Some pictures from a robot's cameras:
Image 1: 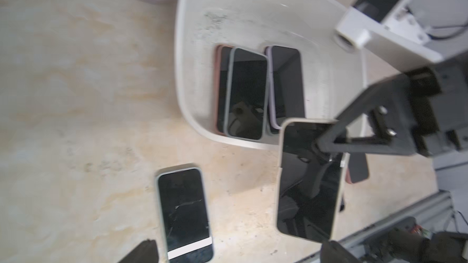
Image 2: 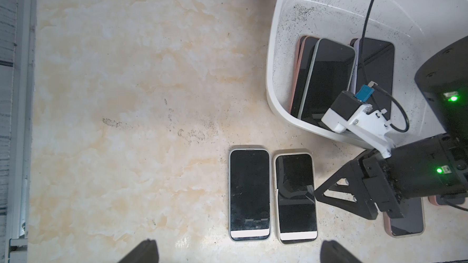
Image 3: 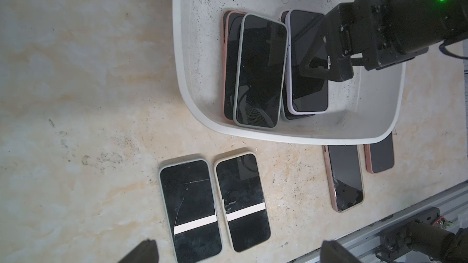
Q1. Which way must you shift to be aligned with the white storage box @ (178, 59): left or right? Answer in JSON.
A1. {"result": "left"}

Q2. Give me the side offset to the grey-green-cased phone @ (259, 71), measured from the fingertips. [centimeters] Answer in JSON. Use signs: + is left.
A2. {"left_cm": -3.8}

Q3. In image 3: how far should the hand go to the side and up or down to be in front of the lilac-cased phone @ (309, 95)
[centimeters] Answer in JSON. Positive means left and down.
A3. {"left_cm": -12.2, "down_cm": -2.5}

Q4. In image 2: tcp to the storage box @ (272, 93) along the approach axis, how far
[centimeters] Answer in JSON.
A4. {"result_cm": 18.6}

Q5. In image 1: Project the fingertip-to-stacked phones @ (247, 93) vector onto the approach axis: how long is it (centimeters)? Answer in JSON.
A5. {"result_cm": 23.8}

